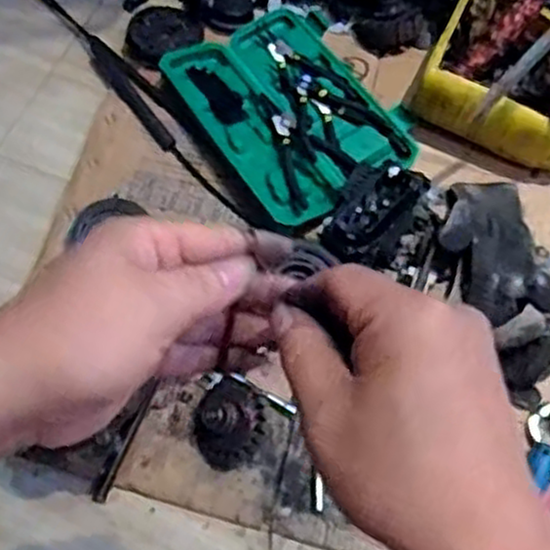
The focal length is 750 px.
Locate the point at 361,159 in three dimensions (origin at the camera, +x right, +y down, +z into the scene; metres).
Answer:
(0.103, -0.139, 0.902)

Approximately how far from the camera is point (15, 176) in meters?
0.952

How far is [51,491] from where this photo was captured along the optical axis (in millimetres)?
766

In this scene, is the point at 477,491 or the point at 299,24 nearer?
the point at 477,491

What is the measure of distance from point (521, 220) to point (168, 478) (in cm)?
48.5

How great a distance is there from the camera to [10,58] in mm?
1000

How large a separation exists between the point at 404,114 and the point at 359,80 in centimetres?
8.0

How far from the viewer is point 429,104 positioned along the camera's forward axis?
0.883 m

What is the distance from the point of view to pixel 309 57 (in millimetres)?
976

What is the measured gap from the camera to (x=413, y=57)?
0.996m

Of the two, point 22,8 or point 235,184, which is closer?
point 235,184

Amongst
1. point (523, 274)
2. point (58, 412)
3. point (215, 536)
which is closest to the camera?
point (58, 412)

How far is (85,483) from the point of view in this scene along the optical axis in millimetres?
769

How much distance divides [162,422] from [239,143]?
13.54 inches

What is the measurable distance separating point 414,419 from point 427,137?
0.720 m

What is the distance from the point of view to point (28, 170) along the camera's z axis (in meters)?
0.960

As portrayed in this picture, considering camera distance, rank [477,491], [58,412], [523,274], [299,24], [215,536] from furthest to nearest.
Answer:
[299,24]
[523,274]
[215,536]
[58,412]
[477,491]

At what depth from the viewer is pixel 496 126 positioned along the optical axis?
870 mm

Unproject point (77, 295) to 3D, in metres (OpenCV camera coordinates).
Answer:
(-0.073, 0.008, 0.273)

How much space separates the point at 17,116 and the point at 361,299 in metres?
0.815

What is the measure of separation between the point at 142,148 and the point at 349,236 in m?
0.304

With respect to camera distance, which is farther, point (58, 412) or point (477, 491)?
point (58, 412)

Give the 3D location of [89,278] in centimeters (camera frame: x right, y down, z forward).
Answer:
(-7.0, 0.1, 27.7)
